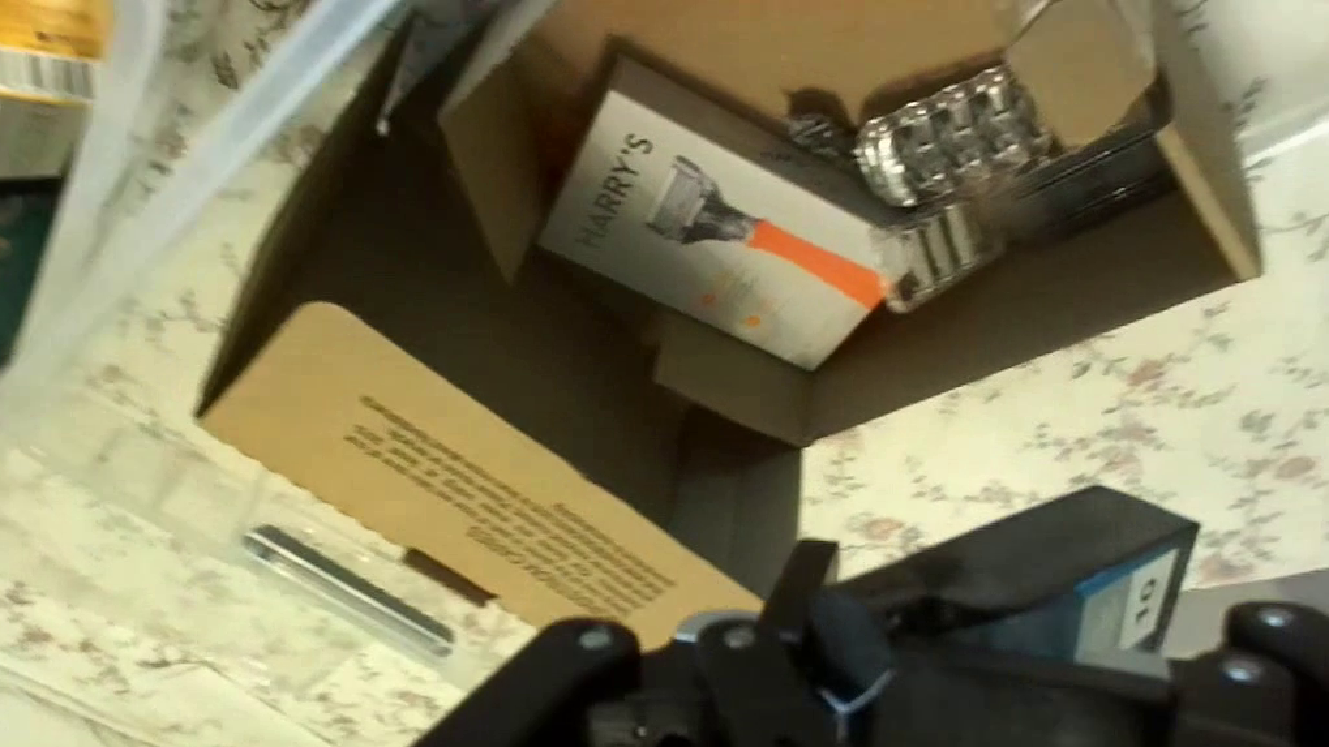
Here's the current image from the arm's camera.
the box located at column 702, row 210 range from camera (inches): 20.5
the box located at column 702, row 210 span across (inches): 4.6
approx. length of the box located at column 702, row 210 (inches): 7.4
